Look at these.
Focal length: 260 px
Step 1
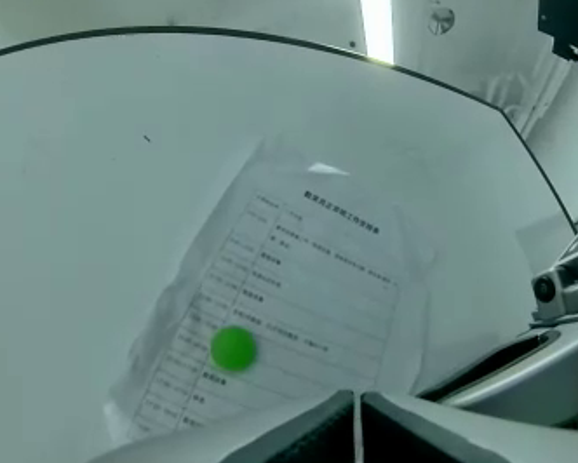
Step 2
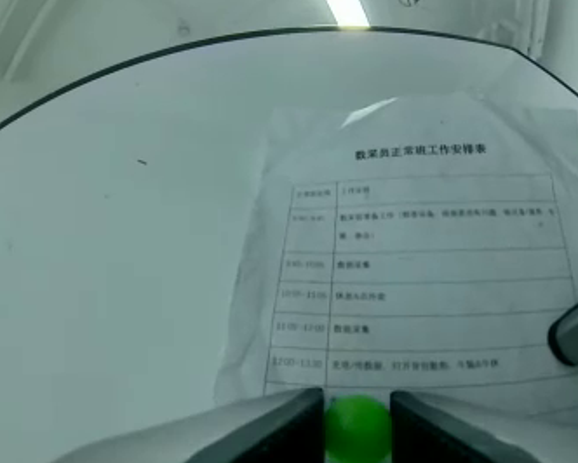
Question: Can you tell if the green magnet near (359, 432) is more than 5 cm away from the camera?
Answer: yes

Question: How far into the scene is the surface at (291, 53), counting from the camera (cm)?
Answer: approximately 32 cm

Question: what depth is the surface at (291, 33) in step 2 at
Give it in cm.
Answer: approximately 37 cm

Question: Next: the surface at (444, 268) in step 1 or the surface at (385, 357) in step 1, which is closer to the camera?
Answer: the surface at (385, 357) in step 1

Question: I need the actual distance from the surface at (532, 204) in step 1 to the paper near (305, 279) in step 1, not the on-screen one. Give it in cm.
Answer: approximately 46 cm

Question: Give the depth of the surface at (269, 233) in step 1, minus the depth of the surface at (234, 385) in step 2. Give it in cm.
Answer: 11 cm

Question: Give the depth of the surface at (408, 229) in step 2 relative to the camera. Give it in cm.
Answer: approximately 15 cm

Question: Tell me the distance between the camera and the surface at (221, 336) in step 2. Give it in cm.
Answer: approximately 13 cm

